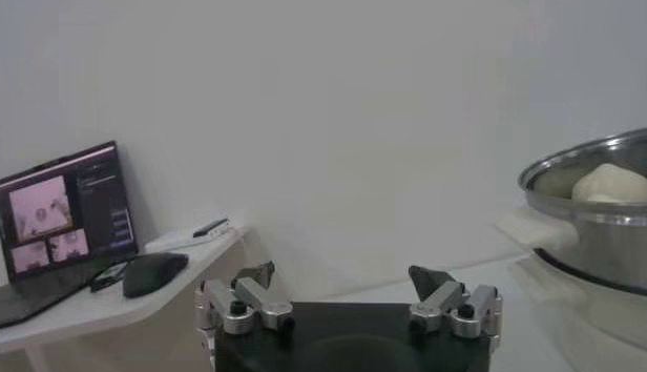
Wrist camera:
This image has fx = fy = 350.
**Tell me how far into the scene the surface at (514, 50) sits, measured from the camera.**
59.8cm.

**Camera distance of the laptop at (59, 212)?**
77.9cm.

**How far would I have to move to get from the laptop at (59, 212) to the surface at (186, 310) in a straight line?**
35.9cm.

